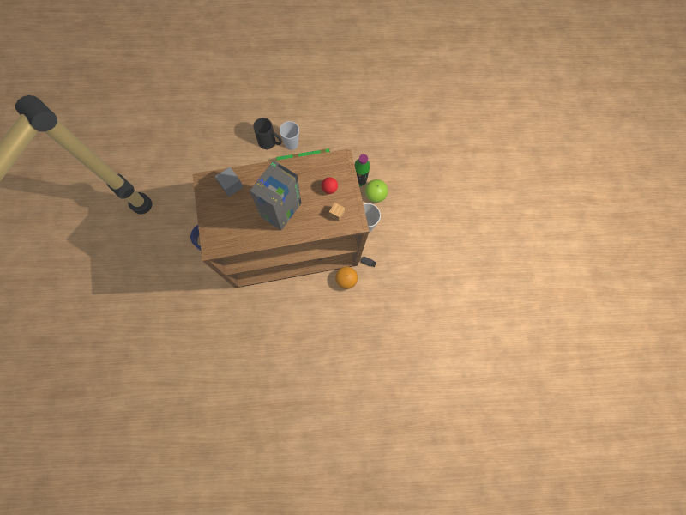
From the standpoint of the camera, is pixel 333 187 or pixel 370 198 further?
pixel 370 198

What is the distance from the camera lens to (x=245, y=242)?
998 millimetres

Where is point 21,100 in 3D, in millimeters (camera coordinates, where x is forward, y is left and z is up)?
(865, 695, 339)

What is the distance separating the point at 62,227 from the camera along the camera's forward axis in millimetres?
1369

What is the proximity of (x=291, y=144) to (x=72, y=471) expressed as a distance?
4.043 feet

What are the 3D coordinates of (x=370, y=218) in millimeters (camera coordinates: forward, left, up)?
(1404, -95, 137)

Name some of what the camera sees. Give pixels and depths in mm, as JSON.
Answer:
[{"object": "bottle", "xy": [362, 169], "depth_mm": 1341}, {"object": "cube", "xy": [229, 181], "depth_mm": 990}, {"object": "cup", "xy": [290, 132], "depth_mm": 1457}, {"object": "box", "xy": [276, 195], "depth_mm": 859}]

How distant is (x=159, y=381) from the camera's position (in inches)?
49.48

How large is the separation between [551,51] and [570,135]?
39.0 cm

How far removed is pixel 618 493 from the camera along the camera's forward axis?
123.2 centimetres

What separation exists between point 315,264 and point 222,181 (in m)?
0.474

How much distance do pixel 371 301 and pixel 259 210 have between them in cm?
55.5

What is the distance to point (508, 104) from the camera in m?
1.574

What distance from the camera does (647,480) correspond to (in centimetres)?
124.5

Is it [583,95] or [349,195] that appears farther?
[583,95]

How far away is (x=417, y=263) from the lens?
1.391m

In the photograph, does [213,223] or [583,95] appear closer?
[213,223]

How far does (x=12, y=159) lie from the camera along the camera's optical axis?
2.858 feet
